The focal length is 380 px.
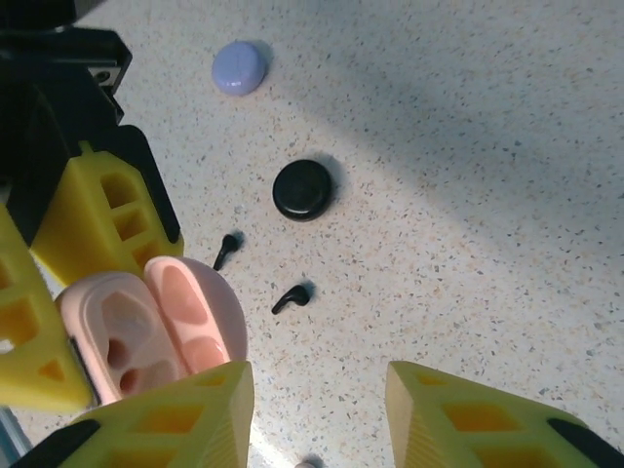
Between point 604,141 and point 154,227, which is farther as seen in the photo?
point 604,141

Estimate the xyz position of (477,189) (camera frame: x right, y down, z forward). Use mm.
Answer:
(116, -34, 270)

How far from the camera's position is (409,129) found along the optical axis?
0.965 feet

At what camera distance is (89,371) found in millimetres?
96

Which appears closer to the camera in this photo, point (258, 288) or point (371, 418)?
point (371, 418)

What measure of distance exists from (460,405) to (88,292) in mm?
89

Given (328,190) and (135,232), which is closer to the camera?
(135,232)

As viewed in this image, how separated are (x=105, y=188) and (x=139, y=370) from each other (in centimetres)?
5.5

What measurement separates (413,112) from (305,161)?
0.303ft

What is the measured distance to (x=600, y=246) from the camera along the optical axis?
0.24 meters

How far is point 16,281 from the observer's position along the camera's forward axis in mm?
89

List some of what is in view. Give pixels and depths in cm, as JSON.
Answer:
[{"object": "shut black round case", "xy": [303, 190], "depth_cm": 28.8}, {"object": "lilac case", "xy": [241, 66], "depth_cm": 33.0}]

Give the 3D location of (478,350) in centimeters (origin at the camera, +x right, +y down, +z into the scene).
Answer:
(10.8, 7.4, 25.0)

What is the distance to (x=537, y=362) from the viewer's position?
23.8 centimetres

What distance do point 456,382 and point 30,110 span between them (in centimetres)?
13.2

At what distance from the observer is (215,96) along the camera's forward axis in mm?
356

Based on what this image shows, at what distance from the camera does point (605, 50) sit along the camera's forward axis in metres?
0.26

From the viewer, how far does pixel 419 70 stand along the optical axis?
0.30 metres
